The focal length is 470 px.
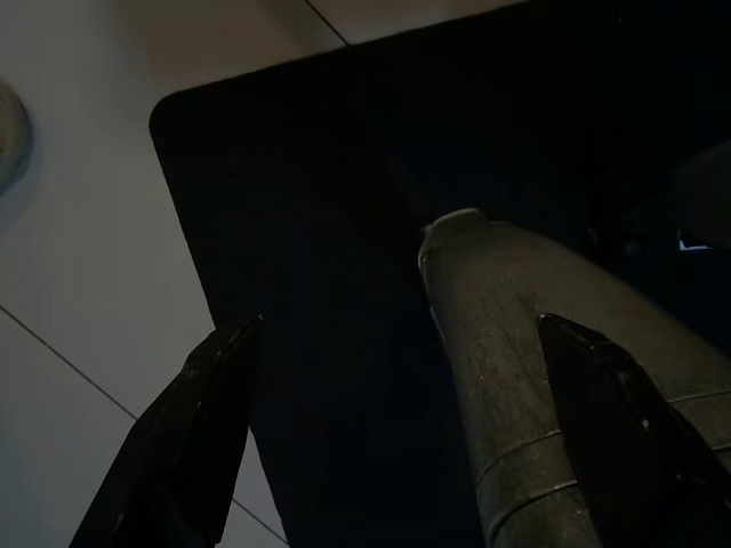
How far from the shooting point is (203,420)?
7.4cm

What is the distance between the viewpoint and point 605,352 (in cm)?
8.4

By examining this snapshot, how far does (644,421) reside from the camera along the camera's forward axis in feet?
0.231

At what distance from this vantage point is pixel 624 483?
75mm

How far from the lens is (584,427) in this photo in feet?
0.289

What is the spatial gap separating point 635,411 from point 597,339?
0.72 inches

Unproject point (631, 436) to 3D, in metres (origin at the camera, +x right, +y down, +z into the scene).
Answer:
(0.042, 0.026, 0.073)

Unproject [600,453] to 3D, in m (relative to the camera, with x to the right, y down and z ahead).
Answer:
(0.042, 0.032, 0.082)

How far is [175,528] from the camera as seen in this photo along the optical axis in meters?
0.068

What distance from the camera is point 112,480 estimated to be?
0.065 m

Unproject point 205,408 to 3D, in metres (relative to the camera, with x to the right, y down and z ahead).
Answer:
(-0.027, 0.022, 0.075)

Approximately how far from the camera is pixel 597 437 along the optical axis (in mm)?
83

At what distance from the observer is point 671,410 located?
0.072 metres
